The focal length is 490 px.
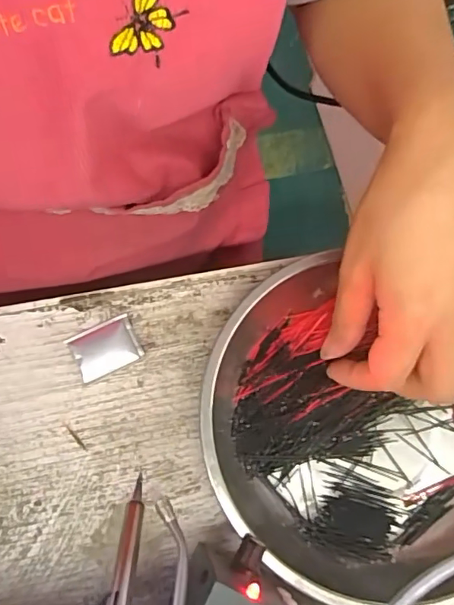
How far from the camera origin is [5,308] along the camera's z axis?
0.935 ft

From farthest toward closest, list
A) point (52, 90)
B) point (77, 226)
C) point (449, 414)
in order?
point (77, 226) > point (449, 414) > point (52, 90)

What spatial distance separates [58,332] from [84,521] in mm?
111

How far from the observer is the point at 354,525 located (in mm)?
282

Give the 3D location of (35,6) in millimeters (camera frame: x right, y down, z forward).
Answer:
(-82, -125, 207)

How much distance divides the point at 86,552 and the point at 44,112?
23.6 centimetres

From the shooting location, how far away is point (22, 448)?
0.271 meters

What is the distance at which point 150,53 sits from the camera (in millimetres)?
230

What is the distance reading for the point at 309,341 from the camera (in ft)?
0.986

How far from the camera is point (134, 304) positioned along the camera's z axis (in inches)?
11.88

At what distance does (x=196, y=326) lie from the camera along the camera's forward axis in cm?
30.3

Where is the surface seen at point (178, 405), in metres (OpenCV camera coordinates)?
(-0.030, 0.063, 0.290)

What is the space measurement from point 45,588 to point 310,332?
0.210 metres

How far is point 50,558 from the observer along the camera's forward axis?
260 mm

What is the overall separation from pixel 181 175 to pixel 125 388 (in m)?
0.146

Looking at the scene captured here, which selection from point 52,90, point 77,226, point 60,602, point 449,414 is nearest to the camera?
point 52,90

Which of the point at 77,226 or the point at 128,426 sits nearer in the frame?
the point at 128,426

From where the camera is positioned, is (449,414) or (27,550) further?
(449,414)

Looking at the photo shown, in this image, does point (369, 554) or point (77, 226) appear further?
point (77, 226)

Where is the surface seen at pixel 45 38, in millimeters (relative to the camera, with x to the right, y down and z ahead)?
(-81, -116, 215)

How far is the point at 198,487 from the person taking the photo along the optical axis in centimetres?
28.0

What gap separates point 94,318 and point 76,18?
157mm

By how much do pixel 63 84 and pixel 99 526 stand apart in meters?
0.233
